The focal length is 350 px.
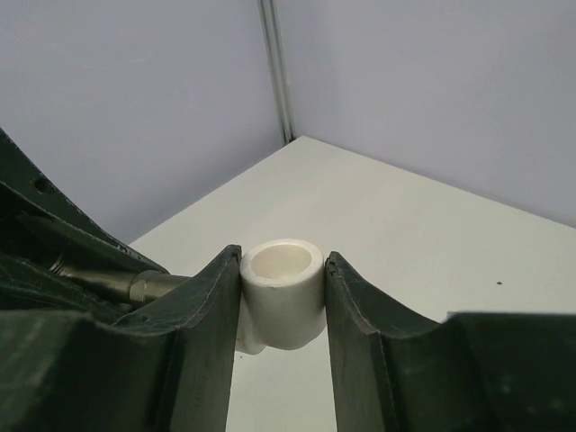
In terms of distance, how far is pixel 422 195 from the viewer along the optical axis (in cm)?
68.6

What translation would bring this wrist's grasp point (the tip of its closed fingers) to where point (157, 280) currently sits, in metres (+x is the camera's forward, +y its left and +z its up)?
(0.026, 0.063, -0.014)

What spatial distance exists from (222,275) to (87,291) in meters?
0.10

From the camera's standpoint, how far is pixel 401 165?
2.509 ft

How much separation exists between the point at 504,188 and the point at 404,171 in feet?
0.64

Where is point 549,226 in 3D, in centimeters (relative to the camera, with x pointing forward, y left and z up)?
(57.8, -43.1, -1.8)

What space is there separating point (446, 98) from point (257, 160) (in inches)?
19.70

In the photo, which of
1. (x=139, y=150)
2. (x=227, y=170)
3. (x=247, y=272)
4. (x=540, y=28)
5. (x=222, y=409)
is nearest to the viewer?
(x=222, y=409)

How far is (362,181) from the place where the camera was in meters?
0.75

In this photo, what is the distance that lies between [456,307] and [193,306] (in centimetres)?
49.6

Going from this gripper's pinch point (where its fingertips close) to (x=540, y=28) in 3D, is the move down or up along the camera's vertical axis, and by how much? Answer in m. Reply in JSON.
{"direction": "up", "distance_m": 0.267}

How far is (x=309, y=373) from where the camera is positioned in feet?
1.49

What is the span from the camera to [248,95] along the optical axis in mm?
851

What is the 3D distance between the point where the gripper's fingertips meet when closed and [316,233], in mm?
504

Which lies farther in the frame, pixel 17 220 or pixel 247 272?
pixel 17 220

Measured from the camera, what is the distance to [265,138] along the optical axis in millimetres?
939

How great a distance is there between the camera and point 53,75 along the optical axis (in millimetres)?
568

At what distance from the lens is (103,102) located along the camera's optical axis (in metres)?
0.64

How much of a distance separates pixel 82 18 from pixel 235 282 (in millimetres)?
641

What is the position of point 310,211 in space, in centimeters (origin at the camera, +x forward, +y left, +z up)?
(70.0, -4.3, 0.7)

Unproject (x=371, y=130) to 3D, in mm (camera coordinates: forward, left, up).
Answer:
(775, -180, 186)

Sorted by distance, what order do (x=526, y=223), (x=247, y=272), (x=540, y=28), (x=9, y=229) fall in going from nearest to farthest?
(x=247, y=272) < (x=9, y=229) < (x=540, y=28) < (x=526, y=223)

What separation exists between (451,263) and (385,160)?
0.31 metres

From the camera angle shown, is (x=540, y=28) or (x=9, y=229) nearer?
(x=9, y=229)

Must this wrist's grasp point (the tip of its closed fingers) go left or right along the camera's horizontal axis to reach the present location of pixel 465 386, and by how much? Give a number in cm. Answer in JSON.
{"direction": "right", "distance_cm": 2.2}

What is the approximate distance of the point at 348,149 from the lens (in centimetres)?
85.8

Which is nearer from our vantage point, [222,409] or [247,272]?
[222,409]
